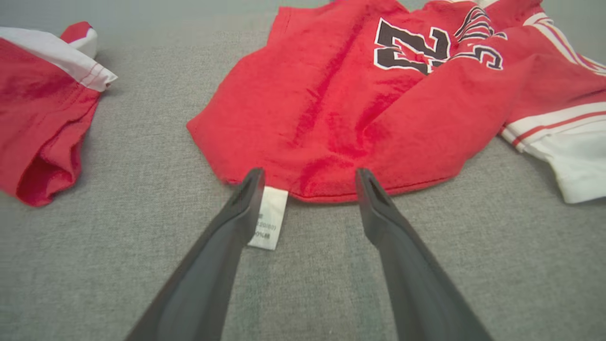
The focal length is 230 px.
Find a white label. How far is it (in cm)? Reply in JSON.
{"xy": [268, 218], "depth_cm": 12.2}
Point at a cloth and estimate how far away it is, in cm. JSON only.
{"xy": [331, 118], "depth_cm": 16.9}
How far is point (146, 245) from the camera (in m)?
0.123
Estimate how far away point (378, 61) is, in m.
0.201
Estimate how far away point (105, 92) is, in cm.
20.1
